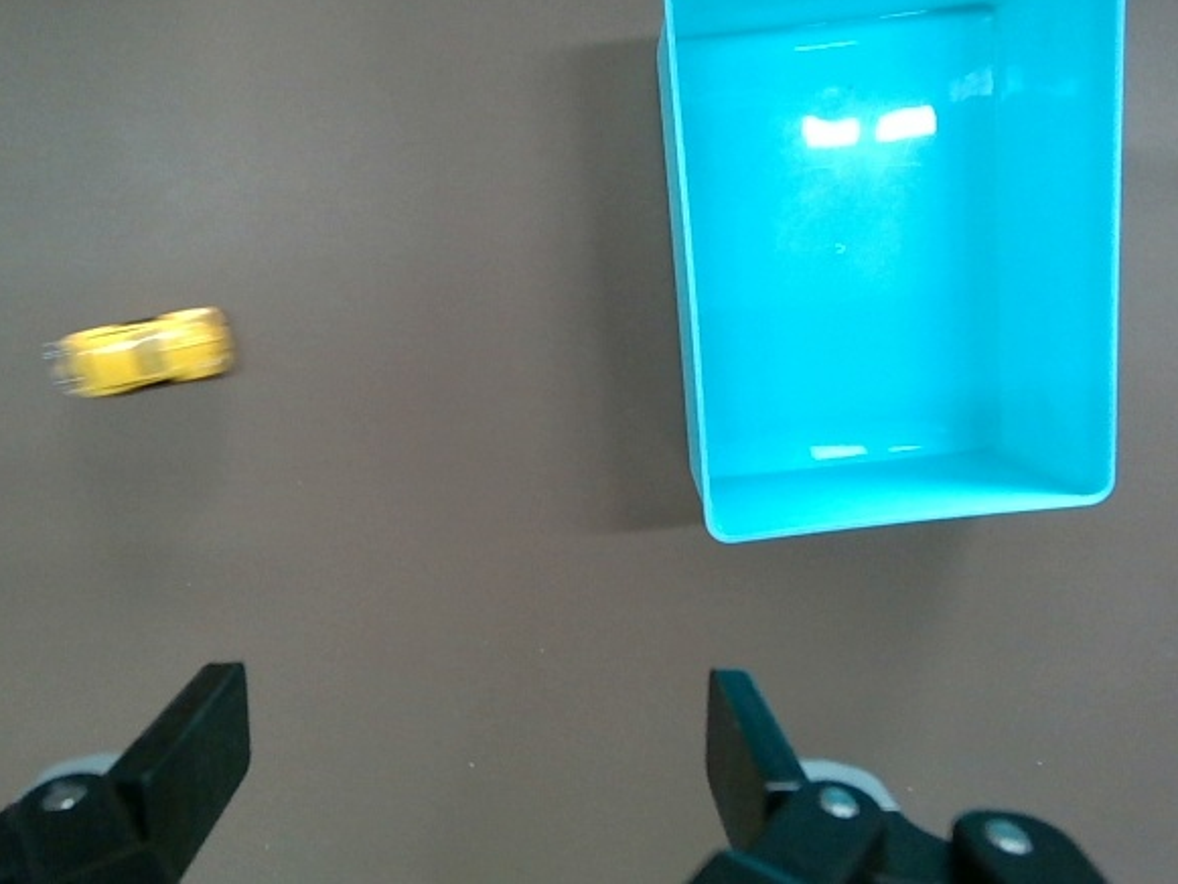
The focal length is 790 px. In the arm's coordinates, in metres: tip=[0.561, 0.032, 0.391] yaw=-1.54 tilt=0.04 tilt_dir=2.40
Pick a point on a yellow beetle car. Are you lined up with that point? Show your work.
Yellow beetle car: at (187, 345)
Where the gripper would land: (530, 405)
Error right in the image ≈ -0.233 m
Error up in the image ≈ 0.046 m
Image right, in the arm's axes = (cos(yaw), sin(yaw)) = (cos(-1.54), sin(-1.54)) = (0.031, -1.000)
Image up, in the arm's axes = (-sin(yaw), cos(yaw)) = (1.000, 0.031)
Move = error right × image right + error up × image up = -0.233 × (0.031, -1.000) + 0.046 × (1.000, 0.031) = (0.039, 0.234) m
Target = tip + move = (0.561, 0.032) + (0.039, 0.234) = (0.600, 0.266) m
Length of the move = √(0.039² + 0.234²) = 0.237 m
Lined up (within 0.02 m)? 0.237 ≥ 0.02, so no
